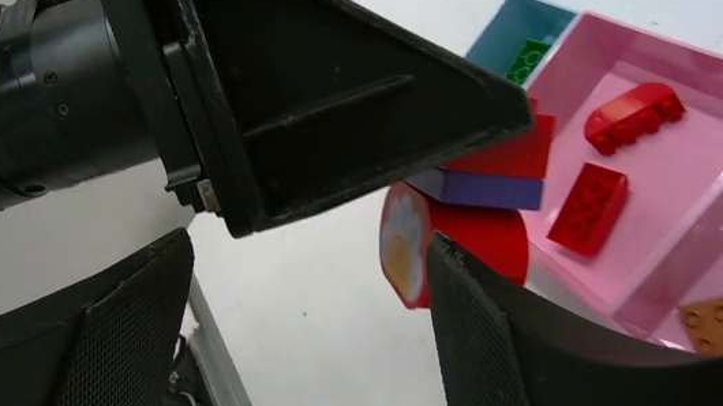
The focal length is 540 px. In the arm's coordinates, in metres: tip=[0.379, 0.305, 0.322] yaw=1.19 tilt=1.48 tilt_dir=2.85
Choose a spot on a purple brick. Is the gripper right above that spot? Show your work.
Purple brick: pixel (476, 190)
Where the gripper would land: (308, 243)
Gap right in the image ≈ 0.038 m
Gap up in the image ≈ 0.016 m
Image right, in the arm's axes = (cos(yaw), sin(yaw)) = (cos(1.19), sin(1.19)) = (0.372, 0.928)
Image up, in the arm's axes = (-sin(yaw), cos(yaw)) = (-0.928, 0.372)
Move = gap right * image right + gap up * image up = 0.038 * (0.372, 0.928) + 0.016 * (-0.928, 0.372) = (-0.001, 0.041) m
Goal = tip + move = (0.379, 0.305) + (-0.001, 0.041) = (0.378, 0.346) m
Length of the move = sqrt((-0.001)^2 + 0.041^2) = 0.041 m
Lined up (within 0.02 m)? 0.041 >= 0.02, so no
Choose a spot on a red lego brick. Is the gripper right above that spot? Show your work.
Red lego brick: pixel (595, 202)
Where the gripper would land: (308, 243)
Gap right in the image ≈ 0.007 m
Gap up in the image ≈ 0.127 m
Image right, in the arm's axes = (cos(yaw), sin(yaw)) = (cos(1.19), sin(1.19)) = (0.372, 0.928)
Image up, in the arm's axes = (-sin(yaw), cos(yaw)) = (-0.928, 0.372)
Move = gap right * image right + gap up * image up = 0.007 * (0.372, 0.928) + 0.127 * (-0.928, 0.372) = (-0.115, 0.054) m
Goal = tip + move = (0.379, 0.305) + (-0.115, 0.054) = (0.264, 0.359) m
Length of the move = sqrt((-0.115)^2 + 0.054^2) = 0.127 m
Lined up (within 0.02 m)? 0.127 >= 0.02, so no
